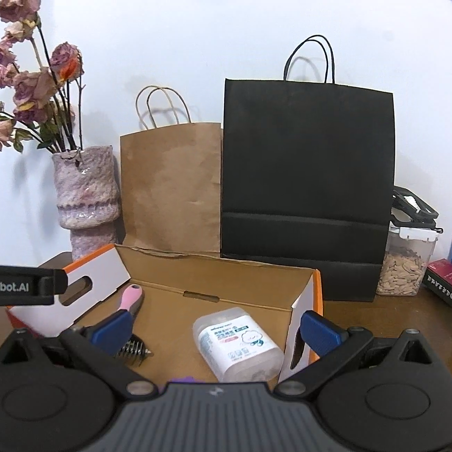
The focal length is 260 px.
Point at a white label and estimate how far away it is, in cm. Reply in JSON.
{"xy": [237, 342], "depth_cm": 23.0}
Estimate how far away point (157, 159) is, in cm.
41.1
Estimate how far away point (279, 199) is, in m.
0.342
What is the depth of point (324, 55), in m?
0.331
